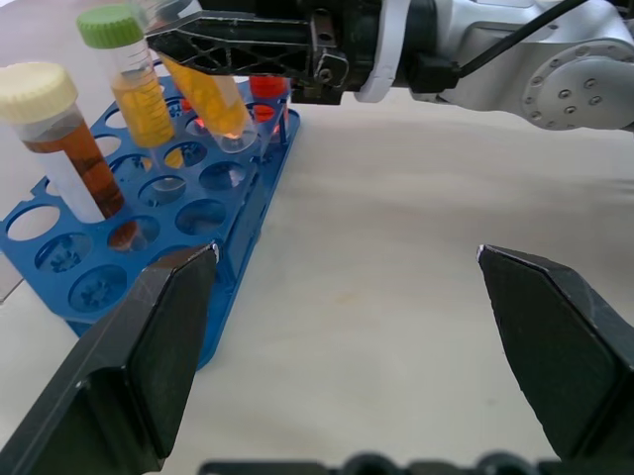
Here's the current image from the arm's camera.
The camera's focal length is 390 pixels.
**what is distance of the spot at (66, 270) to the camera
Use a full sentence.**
The camera is separated from the spot at (66, 270) by 19.6cm.

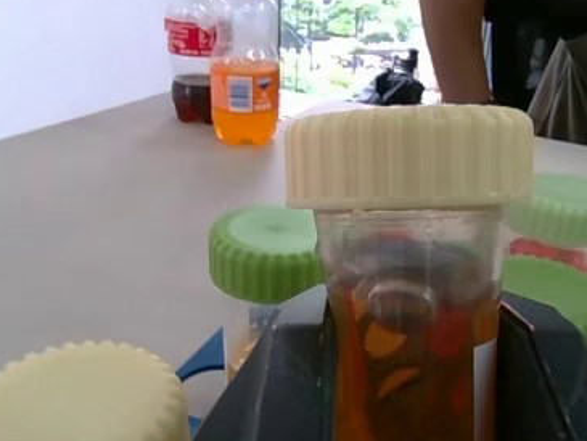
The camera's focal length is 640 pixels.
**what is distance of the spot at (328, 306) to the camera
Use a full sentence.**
The camera is separated from the spot at (328, 306) by 8.6cm.

